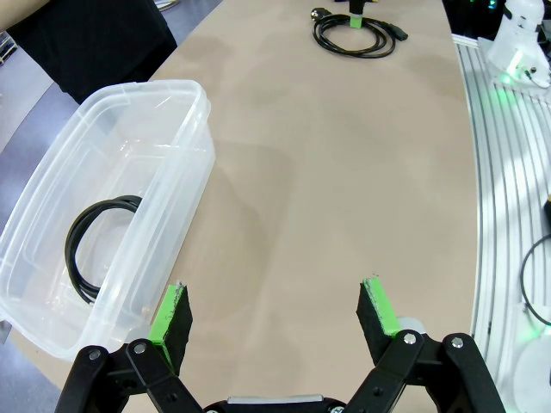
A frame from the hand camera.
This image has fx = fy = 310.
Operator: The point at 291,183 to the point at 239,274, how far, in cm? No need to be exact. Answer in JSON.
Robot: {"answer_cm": 13}
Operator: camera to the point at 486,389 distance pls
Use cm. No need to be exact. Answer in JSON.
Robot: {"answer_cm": 6}
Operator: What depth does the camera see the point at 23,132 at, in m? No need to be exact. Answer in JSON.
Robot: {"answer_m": 2.22}
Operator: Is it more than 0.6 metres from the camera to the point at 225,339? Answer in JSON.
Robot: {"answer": false}
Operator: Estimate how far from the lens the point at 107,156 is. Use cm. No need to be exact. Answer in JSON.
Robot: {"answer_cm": 42}
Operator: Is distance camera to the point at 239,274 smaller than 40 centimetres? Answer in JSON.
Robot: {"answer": true}
